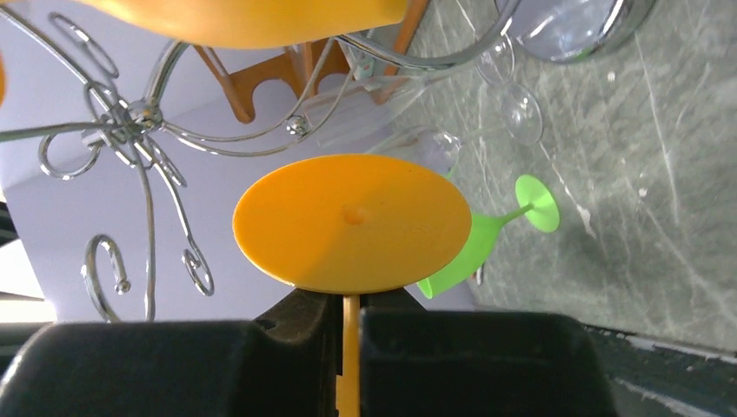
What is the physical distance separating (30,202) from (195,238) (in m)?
0.39

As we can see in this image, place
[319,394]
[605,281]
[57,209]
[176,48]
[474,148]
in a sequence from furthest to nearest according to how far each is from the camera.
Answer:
[57,209] > [474,148] > [605,281] > [176,48] > [319,394]

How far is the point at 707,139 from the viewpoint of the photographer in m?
0.23

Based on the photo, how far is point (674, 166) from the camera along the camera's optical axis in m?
0.26

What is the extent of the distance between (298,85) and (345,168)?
2.407ft

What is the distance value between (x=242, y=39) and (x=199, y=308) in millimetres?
837

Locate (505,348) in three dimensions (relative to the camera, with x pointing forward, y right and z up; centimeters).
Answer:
(3.2, 1.1, -1.2)

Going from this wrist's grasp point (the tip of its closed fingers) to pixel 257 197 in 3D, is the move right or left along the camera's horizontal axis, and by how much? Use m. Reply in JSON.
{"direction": "left", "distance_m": 0.031}

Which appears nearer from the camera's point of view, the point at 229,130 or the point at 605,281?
the point at 605,281

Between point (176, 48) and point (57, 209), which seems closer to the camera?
point (176, 48)

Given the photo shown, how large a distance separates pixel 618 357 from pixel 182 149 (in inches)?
36.66

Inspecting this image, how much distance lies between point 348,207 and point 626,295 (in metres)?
0.37

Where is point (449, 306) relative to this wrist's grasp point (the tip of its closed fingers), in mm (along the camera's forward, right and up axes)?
(729, 179, -213)

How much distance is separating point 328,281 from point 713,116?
0.852 feet

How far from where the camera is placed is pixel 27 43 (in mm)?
584

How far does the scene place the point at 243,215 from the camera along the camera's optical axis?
0.366 feet

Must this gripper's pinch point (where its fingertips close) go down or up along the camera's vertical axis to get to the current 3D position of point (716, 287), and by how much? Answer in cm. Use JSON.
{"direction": "down", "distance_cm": 3.9}

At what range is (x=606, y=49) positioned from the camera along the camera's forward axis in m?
0.26

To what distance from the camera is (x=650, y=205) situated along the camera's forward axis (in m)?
0.29

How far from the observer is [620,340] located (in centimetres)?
40.7

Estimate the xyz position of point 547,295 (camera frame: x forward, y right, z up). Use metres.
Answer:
(0.521, 0.240, -0.123)

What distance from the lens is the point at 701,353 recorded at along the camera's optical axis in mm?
309

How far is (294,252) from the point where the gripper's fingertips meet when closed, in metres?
0.05

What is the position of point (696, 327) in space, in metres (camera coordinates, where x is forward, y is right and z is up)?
(0.303, 0.261, -0.098)

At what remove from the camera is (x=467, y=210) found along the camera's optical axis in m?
0.12

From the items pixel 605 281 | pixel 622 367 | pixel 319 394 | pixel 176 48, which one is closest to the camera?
pixel 319 394

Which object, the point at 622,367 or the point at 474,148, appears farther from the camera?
the point at 474,148
